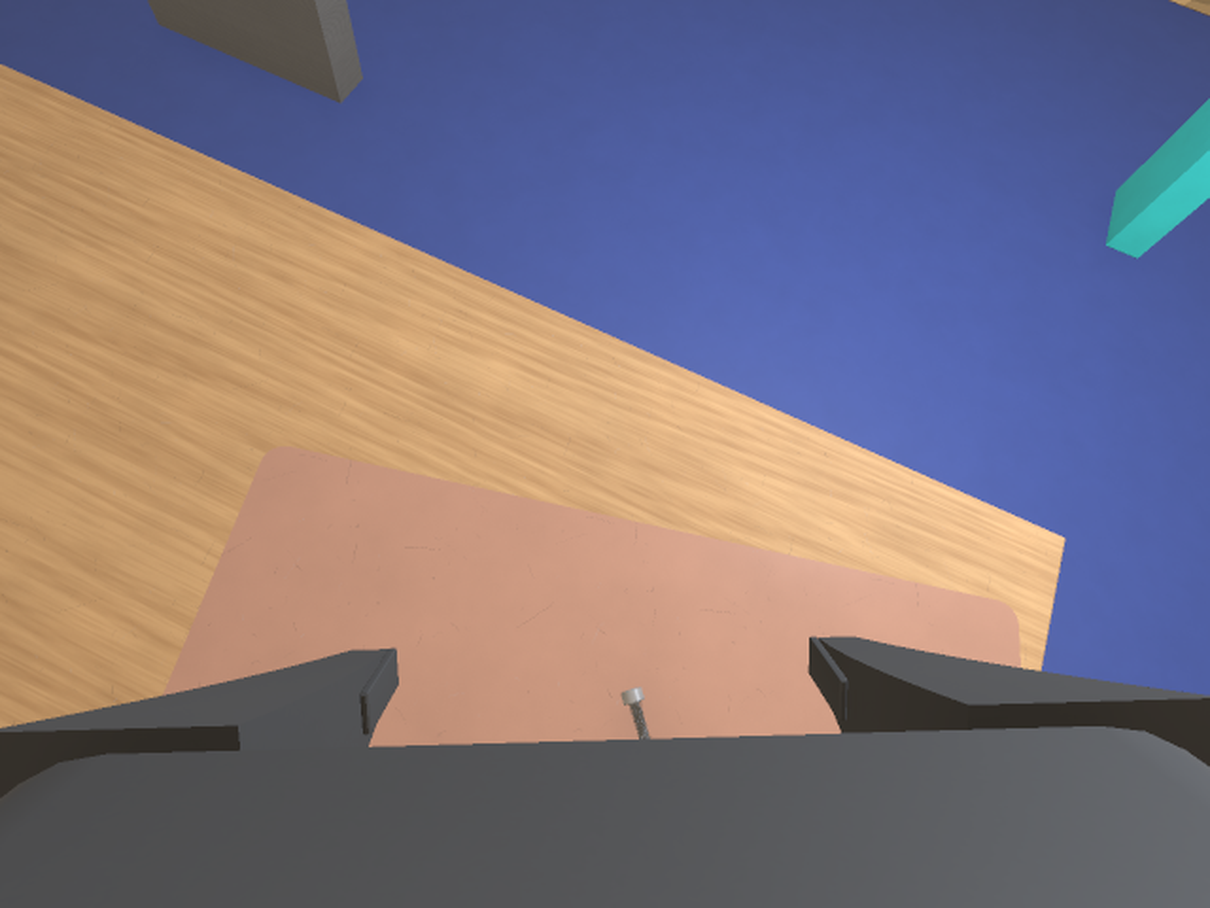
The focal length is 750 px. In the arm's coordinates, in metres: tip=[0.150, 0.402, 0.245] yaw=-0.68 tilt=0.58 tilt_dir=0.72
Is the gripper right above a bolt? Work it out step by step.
Bolt: pixel (636, 710)
Spot straight below the gripper: (544, 744)
Error right in the picture ~ 0.052 m
Error up in the picture ~ 0.017 m
Picture right, in the arm's axes = (cos(yaw), sin(yaw)) = (cos(-0.68), sin(-0.68)) = (0.778, -0.629)
Picture up, in the arm's axes = (-sin(yaw), cos(yaw)) = (0.629, 0.778)
Move = error right * picture right + error up * picture up = 0.052 * (0.778, -0.629) + 0.017 * (0.629, 0.778) = (0.051, -0.019) m
Goal = tip + move = (0.150, 0.402) + (0.051, -0.019) = (0.201, 0.383) m
Distance to move = sqrt(0.051**2 + (-0.019)**2) = 0.054 m
Lined up (within 0.02 m)? 0.054 >= 0.02, so no
